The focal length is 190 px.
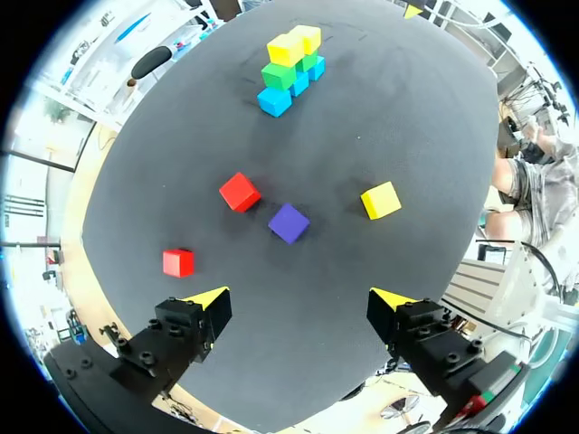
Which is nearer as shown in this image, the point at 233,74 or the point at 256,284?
the point at 256,284

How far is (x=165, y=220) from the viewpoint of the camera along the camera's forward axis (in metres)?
0.227

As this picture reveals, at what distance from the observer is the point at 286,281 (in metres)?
0.210

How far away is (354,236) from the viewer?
0.206 metres

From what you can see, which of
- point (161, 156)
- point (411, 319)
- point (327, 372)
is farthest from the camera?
point (161, 156)

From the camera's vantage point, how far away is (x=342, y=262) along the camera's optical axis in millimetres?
205

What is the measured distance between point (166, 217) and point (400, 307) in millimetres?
286

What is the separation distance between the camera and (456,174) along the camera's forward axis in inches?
7.83

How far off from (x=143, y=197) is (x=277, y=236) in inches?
9.32

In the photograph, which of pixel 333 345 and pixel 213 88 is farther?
pixel 213 88

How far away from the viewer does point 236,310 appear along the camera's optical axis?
0.213 metres

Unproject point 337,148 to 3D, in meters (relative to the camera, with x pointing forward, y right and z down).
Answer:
(0.213, 0.047, -0.087)

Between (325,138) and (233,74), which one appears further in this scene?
(233,74)

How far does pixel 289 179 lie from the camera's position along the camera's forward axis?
0.215 m

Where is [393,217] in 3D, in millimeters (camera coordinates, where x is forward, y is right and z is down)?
(203, 110, -4)

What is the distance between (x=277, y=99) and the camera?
0.193 meters

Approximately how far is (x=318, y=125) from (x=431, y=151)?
0.162 m

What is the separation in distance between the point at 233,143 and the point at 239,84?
0.113m

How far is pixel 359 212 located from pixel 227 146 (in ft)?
0.608

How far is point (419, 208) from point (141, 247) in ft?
1.339

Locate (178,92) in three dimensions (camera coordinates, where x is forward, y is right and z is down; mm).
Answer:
(243, -225, -241)

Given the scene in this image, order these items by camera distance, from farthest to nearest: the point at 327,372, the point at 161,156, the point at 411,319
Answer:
the point at 161,156
the point at 327,372
the point at 411,319

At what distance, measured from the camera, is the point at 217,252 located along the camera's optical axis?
219 millimetres
